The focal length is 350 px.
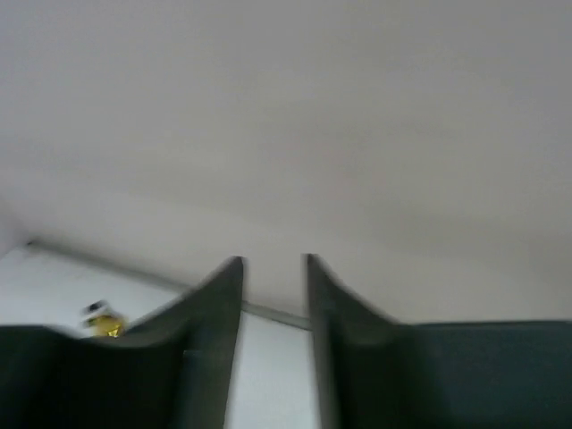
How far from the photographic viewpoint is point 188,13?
35.7 cm

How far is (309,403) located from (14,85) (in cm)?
64.1

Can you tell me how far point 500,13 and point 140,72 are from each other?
1.226ft

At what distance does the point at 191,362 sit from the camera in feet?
0.217

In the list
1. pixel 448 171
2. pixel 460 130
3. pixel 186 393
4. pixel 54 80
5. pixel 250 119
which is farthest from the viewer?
pixel 54 80

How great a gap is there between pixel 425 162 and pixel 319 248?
201 millimetres

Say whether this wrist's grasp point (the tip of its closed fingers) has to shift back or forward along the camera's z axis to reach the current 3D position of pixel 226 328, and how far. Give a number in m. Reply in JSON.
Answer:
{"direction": "back", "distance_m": 0.048}

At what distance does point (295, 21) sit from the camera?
0.328m

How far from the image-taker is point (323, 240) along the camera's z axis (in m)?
0.505

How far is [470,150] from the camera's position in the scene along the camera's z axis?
1.166ft

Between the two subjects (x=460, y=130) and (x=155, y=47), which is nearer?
(x=460, y=130)

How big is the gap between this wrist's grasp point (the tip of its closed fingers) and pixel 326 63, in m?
0.261

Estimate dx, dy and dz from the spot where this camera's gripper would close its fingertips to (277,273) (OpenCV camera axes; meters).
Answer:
(-0.012, 0.076, 0.441)

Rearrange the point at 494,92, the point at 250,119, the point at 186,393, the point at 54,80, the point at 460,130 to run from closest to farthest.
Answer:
the point at 186,393
the point at 494,92
the point at 460,130
the point at 250,119
the point at 54,80

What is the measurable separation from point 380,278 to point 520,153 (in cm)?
25.2

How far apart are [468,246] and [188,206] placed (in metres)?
0.401

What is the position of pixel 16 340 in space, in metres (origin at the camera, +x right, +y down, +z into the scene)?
(-0.026, 0.012, 0.034)

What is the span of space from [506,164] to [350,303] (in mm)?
340

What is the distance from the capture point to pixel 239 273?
13.1 centimetres

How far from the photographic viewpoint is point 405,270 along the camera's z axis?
49.3 cm

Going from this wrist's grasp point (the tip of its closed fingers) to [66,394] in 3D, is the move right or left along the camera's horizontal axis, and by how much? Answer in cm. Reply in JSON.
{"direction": "left", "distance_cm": 1.7}

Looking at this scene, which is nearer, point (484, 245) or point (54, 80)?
point (484, 245)

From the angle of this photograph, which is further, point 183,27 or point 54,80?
point 54,80

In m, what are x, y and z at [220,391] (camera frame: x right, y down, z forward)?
(-0.018, 0.046, 0.092)

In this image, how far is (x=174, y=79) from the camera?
412 millimetres

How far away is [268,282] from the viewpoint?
0.616 m

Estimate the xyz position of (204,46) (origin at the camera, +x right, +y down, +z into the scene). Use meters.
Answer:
(-0.089, -0.181, 0.374)
